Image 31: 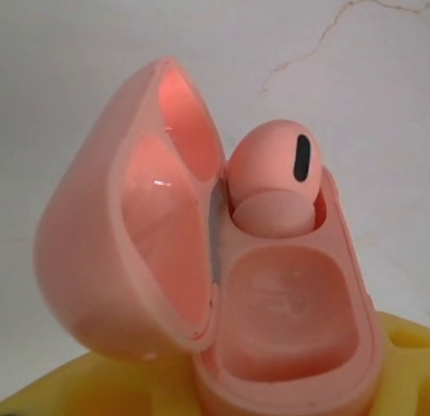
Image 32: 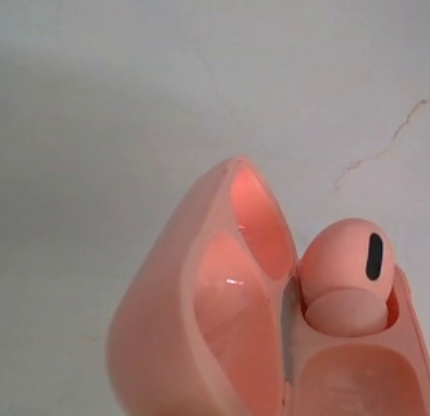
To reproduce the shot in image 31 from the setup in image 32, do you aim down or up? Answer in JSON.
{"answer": "down"}
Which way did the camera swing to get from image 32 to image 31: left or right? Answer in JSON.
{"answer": "right"}
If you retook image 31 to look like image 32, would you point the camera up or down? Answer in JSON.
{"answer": "up"}
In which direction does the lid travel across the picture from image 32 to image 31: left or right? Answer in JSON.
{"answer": "left"}
